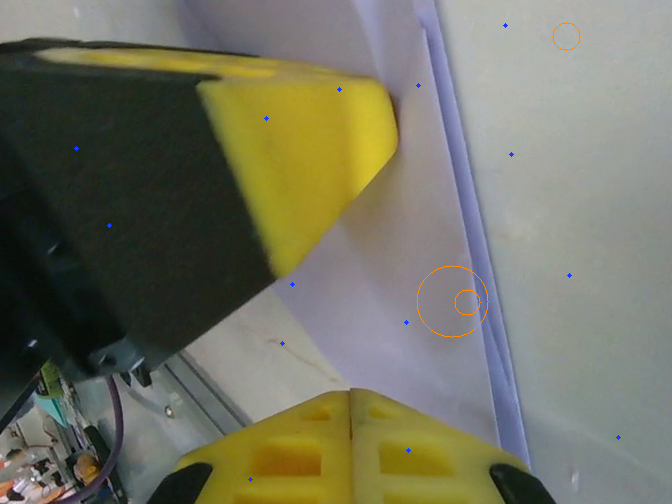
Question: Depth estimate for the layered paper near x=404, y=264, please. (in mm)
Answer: Approximately 109 millimetres.

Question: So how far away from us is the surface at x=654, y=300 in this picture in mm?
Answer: Roughly 71 millimetres.

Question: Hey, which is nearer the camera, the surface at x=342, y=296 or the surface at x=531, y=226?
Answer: The surface at x=531, y=226 is closest.

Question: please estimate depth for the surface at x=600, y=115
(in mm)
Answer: 68 millimetres from the camera.

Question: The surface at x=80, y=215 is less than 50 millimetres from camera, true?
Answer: no

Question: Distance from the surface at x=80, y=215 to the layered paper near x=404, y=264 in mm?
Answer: ~69 millimetres

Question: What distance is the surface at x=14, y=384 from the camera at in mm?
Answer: Looks like 92 millimetres.

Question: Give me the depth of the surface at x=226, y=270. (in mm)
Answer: It's 80 millimetres away.

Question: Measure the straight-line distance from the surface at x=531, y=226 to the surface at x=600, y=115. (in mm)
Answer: About 22 millimetres apart.

